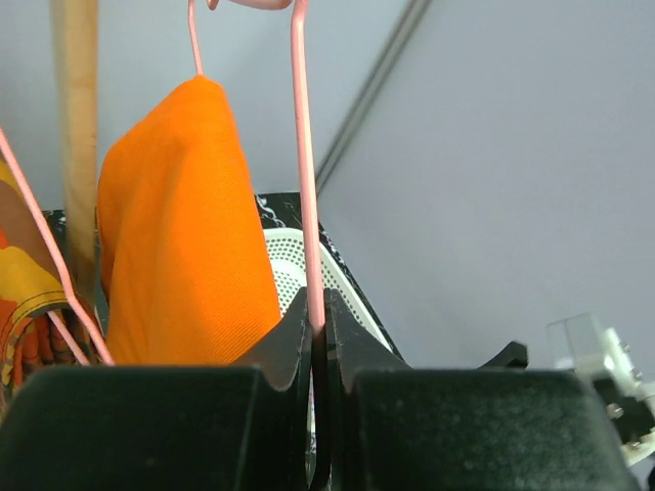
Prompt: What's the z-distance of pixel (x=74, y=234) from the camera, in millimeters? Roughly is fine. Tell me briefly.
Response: In camera coordinates, pixel (x=74, y=234) has a depth of 338 mm.

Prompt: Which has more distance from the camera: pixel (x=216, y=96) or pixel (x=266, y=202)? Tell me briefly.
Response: Between pixel (x=266, y=202) and pixel (x=216, y=96), the one lying at greater depth is pixel (x=266, y=202).

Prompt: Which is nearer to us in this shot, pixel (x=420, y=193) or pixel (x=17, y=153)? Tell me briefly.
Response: Between pixel (x=420, y=193) and pixel (x=17, y=153), the one more in the foreground is pixel (x=17, y=153).

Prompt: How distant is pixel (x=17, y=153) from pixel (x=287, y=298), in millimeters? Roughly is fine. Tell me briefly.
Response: Pixel (x=17, y=153) lies at a distance from pixel (x=287, y=298) of about 480 mm.

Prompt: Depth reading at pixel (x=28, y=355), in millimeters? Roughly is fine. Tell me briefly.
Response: Pixel (x=28, y=355) is at a depth of 303 mm.

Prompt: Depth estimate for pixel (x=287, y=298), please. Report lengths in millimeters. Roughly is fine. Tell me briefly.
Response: In this image, the depth of pixel (x=287, y=298) is roughly 768 mm.

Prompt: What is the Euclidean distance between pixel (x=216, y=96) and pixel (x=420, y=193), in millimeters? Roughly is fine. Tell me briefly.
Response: Straight-line distance, pixel (x=216, y=96) to pixel (x=420, y=193): 574 mm.

